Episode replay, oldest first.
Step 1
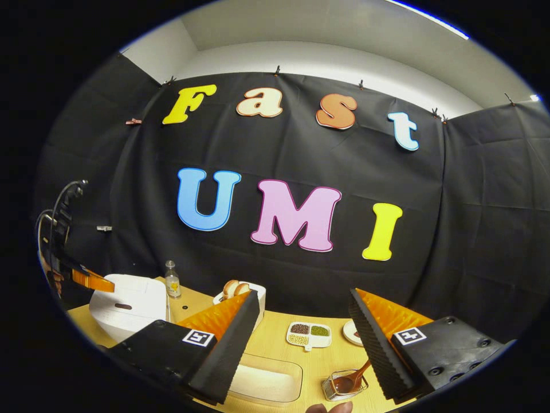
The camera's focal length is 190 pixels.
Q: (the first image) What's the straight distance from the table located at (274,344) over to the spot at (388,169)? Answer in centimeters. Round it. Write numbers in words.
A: ninety-seven centimetres
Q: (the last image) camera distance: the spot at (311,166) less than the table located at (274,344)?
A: no
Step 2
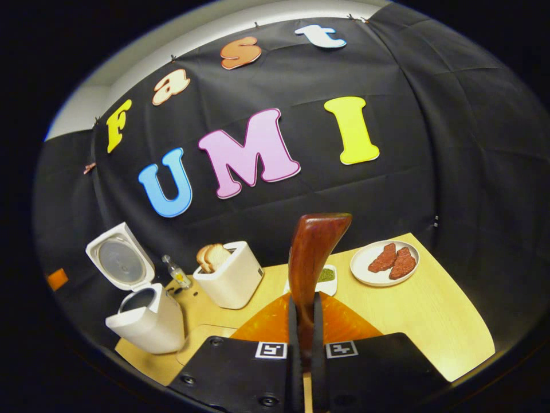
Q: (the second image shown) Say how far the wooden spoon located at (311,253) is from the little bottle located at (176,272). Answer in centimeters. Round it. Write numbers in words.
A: seventy-seven centimetres
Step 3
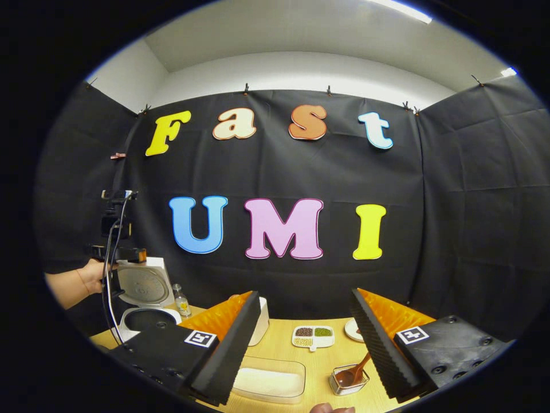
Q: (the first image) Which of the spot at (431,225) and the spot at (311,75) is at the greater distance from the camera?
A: the spot at (311,75)
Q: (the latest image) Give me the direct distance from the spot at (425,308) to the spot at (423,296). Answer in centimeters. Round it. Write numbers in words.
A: nine centimetres
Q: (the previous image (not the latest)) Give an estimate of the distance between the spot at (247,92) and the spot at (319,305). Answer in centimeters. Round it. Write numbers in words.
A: seventy-nine centimetres
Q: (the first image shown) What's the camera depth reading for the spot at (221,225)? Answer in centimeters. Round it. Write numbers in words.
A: eighty-two centimetres
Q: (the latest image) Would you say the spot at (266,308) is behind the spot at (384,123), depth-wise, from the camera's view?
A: no
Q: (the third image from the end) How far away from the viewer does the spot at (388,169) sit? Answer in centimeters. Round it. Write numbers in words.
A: seventy-six centimetres
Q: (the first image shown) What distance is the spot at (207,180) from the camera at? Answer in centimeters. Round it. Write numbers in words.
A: eighty-three centimetres
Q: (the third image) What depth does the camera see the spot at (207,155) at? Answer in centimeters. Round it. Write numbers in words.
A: ninety centimetres
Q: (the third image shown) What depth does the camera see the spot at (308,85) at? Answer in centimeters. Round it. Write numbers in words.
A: ninety-six centimetres
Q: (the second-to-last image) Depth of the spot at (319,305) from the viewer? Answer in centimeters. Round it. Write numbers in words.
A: eleven centimetres
